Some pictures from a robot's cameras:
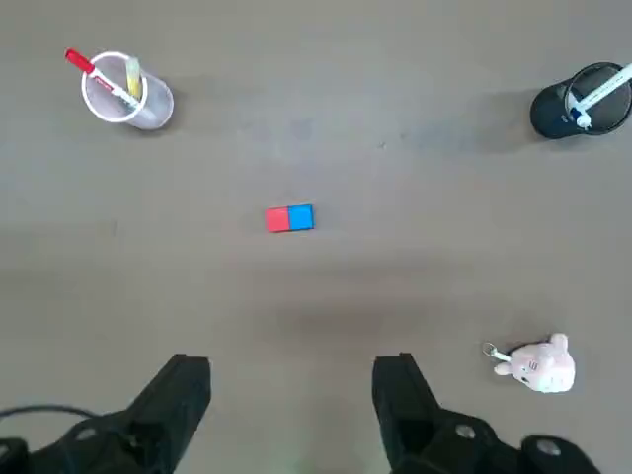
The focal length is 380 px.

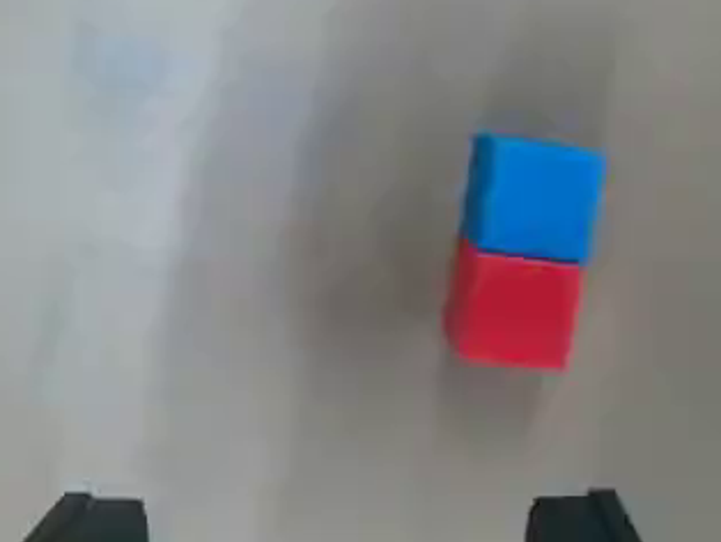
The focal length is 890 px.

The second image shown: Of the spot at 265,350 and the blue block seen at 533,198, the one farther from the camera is the spot at 265,350.
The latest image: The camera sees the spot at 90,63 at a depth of 29cm.
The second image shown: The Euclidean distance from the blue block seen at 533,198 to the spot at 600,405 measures 10cm.
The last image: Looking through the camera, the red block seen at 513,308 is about 27cm away.
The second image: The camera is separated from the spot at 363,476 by 32cm.
